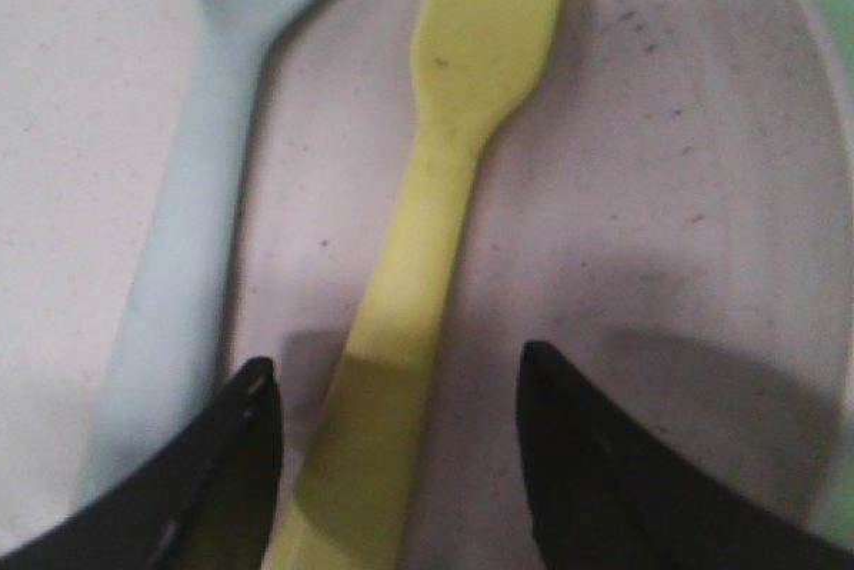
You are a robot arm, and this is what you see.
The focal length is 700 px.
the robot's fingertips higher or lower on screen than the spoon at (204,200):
lower
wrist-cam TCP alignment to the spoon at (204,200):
left by 4 cm, up by 3 cm
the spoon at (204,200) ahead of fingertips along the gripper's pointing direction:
2 cm
